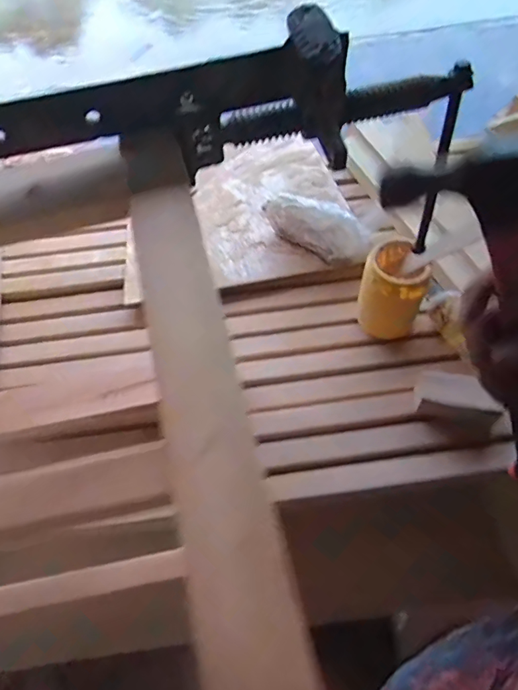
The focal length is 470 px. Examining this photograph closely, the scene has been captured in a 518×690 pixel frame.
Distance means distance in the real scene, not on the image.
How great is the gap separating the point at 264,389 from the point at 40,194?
0.42 meters

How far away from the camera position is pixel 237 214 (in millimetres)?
902

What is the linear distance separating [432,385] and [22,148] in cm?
56.1

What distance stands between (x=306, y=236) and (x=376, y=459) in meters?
0.41

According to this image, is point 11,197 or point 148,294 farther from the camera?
point 11,197

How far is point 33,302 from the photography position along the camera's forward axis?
849 mm

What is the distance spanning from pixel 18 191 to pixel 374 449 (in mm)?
528

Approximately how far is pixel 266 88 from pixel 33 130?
18.9 cm

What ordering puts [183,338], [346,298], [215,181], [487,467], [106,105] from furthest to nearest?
[215,181] > [346,298] > [487,467] > [106,105] > [183,338]

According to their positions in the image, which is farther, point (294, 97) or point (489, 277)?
point (294, 97)

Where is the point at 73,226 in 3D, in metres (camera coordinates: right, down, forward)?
(-0.155, -0.099, 0.393)

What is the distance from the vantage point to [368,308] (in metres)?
0.72

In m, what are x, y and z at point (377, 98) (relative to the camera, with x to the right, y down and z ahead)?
(0.108, -0.223, 0.428)

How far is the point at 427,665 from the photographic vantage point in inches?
16.59

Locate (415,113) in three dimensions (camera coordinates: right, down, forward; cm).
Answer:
(14.6, -21.5, 43.8)

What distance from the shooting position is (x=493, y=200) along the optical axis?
0.26 m

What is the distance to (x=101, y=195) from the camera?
38.6 centimetres

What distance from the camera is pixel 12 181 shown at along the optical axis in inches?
15.06

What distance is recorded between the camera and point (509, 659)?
0.33 meters

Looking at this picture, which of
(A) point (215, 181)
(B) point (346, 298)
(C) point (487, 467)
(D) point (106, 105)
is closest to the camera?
(D) point (106, 105)

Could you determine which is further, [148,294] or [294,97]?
[294,97]

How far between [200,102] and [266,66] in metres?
0.06

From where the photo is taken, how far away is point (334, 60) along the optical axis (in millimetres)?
356
